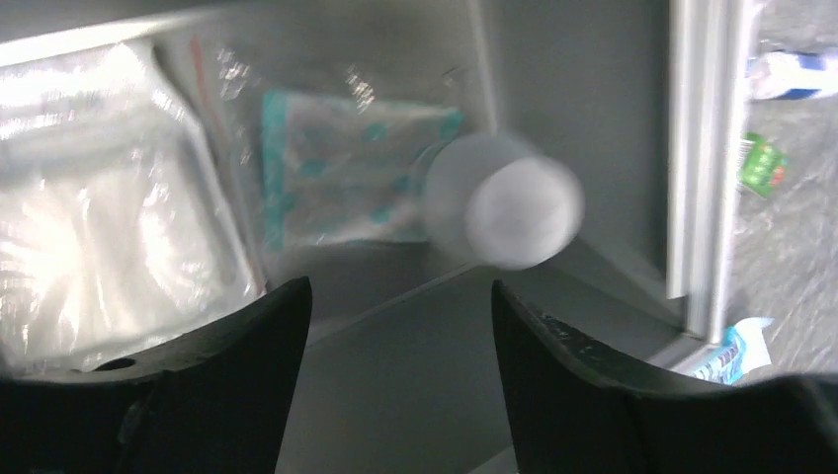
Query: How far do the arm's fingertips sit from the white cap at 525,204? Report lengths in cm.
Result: 6 cm
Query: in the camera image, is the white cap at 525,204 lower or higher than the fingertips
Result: higher
